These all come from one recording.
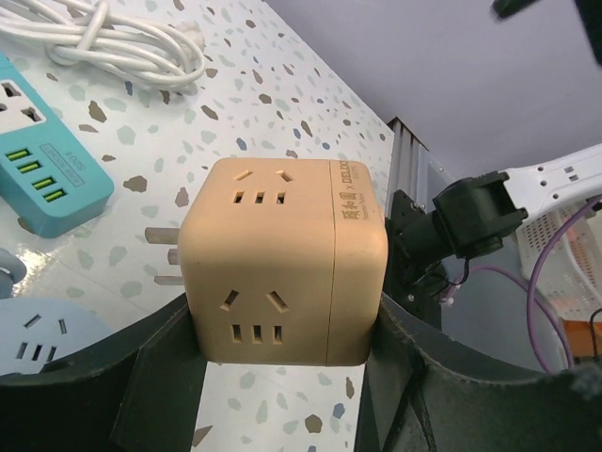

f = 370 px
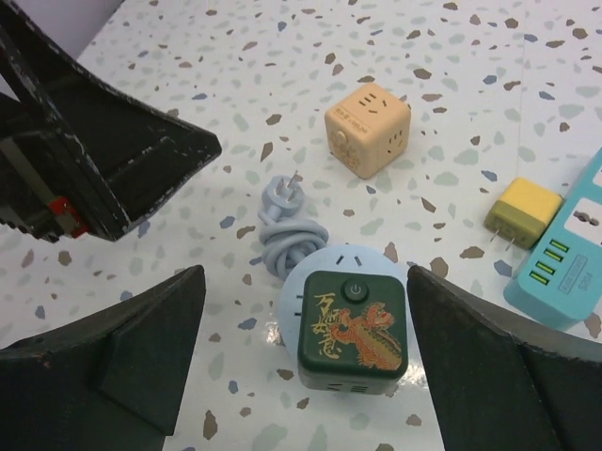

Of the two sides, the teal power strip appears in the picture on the right.
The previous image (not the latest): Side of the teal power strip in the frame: left.
